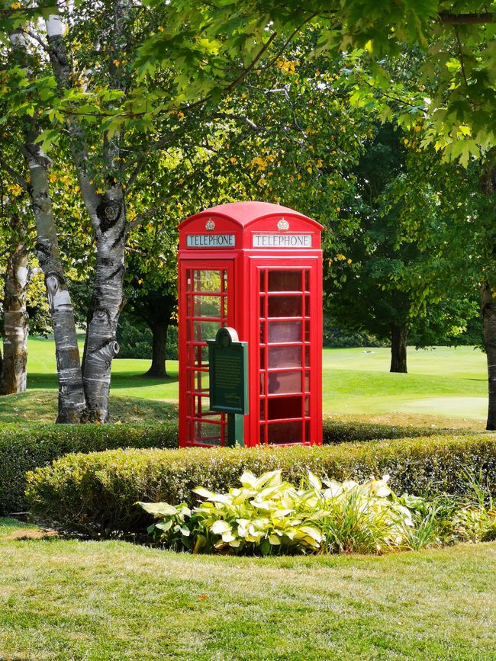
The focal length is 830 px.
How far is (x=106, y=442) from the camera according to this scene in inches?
363

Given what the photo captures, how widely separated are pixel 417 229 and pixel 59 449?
8.97m

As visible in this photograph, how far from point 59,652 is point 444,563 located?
3.14 meters

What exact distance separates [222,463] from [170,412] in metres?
10.4

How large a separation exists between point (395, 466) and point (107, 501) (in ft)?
9.18

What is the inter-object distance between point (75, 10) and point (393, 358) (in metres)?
21.0

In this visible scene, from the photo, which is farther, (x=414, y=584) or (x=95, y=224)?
(x=95, y=224)

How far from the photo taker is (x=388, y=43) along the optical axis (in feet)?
16.0

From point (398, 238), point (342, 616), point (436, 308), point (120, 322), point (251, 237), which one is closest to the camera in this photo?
point (342, 616)

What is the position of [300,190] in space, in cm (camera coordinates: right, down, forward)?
(81, -217, 1288)

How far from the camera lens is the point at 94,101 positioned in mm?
8281

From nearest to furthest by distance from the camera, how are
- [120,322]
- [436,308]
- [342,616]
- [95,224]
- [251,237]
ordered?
[342,616] → [251,237] → [95,224] → [436,308] → [120,322]

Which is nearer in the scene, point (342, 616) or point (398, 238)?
point (342, 616)

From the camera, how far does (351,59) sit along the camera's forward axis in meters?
11.7

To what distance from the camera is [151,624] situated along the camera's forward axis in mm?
4941

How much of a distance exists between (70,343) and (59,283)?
0.91 meters

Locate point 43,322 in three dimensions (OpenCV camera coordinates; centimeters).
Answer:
(-636, -24, 2597)

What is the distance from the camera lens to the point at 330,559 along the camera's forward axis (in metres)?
6.45

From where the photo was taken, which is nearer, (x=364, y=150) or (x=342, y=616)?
(x=342, y=616)

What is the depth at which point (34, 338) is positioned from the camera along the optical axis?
55.4 m

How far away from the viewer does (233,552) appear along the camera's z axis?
682 cm

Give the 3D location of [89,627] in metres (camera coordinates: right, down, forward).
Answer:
(-0.93, 1.75, 4.91)

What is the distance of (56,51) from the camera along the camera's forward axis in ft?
39.5
